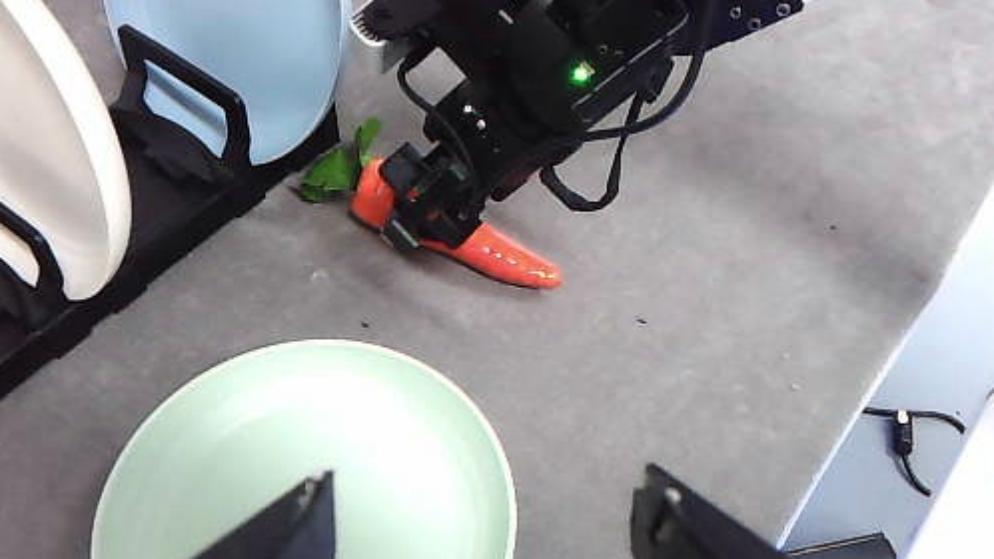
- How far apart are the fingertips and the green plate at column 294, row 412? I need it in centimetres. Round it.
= 38
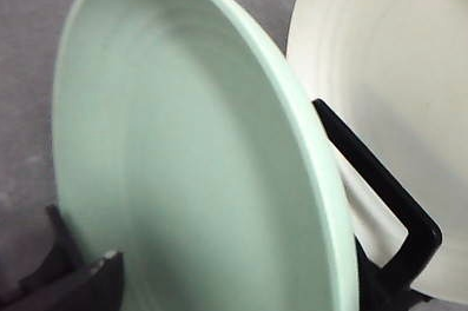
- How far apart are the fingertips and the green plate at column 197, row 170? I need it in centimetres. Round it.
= 11
